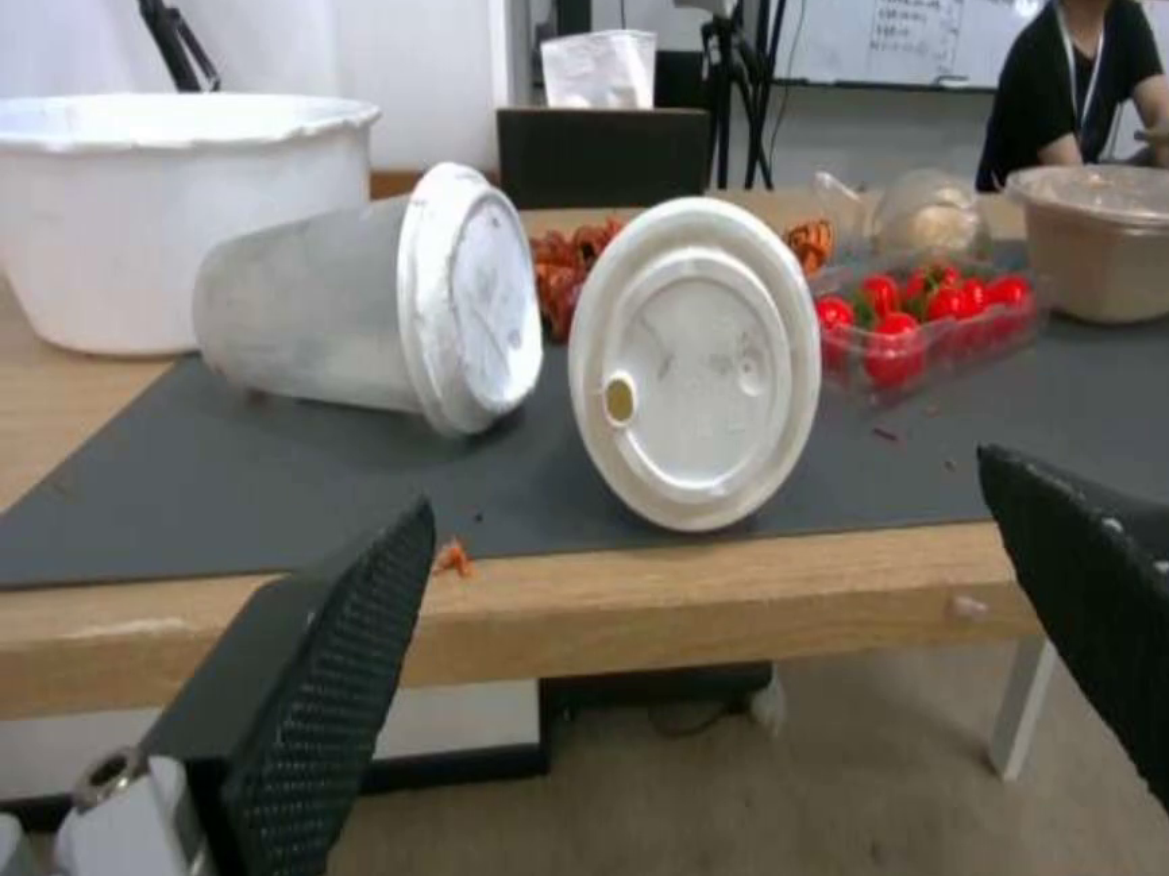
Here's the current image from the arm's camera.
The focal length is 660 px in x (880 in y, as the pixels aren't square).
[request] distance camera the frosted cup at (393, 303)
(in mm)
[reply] 253 mm
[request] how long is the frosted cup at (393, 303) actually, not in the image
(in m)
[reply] 0.153 m
